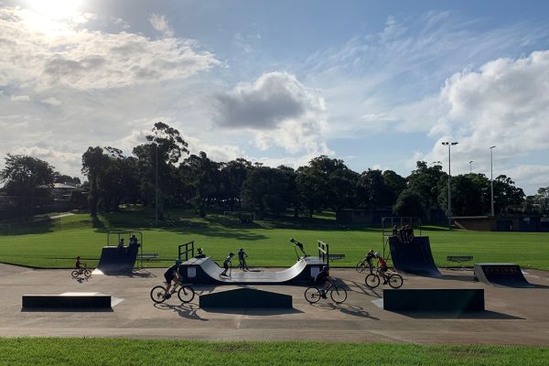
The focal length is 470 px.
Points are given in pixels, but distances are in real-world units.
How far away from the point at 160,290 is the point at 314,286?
729 cm

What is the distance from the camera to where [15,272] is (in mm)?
29656

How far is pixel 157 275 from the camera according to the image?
27.8 metres

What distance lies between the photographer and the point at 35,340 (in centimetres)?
1157

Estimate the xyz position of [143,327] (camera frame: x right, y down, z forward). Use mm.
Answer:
(-4151, 4556, 14953)

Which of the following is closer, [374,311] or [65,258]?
[374,311]

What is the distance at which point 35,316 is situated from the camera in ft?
54.2

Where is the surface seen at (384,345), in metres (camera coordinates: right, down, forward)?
(2.70, 3.98, 11.58)

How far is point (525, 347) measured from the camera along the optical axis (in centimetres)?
1178

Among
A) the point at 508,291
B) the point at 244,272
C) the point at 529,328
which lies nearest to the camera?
the point at 529,328

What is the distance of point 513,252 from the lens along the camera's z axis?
137 ft

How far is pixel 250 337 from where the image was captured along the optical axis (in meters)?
13.1

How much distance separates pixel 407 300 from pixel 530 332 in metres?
4.34

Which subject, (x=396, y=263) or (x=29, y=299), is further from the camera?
(x=396, y=263)

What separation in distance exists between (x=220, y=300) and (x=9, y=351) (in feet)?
27.6

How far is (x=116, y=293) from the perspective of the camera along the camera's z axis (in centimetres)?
2212

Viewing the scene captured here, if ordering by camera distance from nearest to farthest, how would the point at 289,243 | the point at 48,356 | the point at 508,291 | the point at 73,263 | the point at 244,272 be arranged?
the point at 48,356 < the point at 508,291 < the point at 244,272 < the point at 73,263 < the point at 289,243

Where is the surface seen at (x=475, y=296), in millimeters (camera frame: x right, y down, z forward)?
(7591, 4305, 17875)

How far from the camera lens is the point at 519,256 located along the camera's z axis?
3853cm

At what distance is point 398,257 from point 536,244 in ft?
102

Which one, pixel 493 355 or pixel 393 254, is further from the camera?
pixel 393 254

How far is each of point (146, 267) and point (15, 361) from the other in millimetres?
22328

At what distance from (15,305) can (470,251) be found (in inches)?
1506
